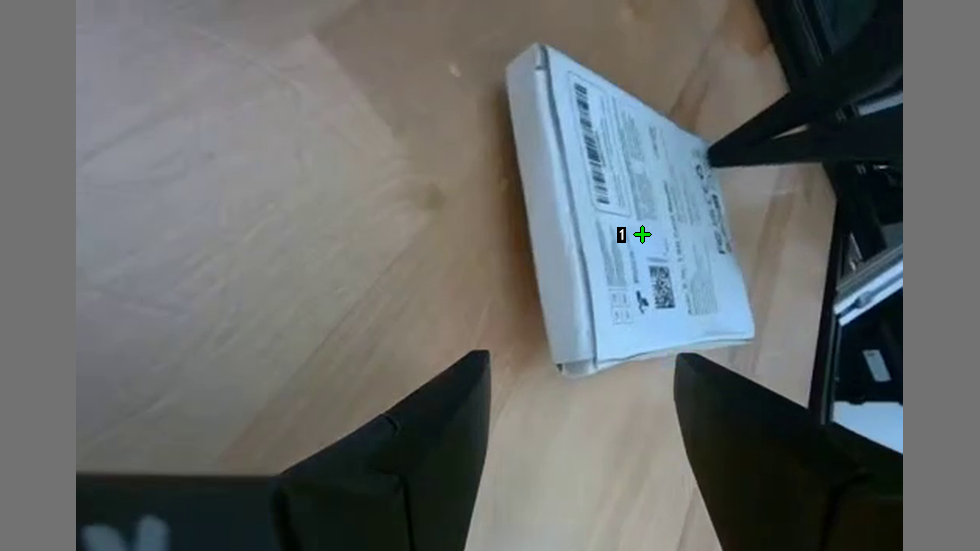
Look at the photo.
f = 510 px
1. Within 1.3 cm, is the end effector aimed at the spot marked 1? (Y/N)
N
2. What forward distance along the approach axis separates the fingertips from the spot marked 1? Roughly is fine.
5 cm
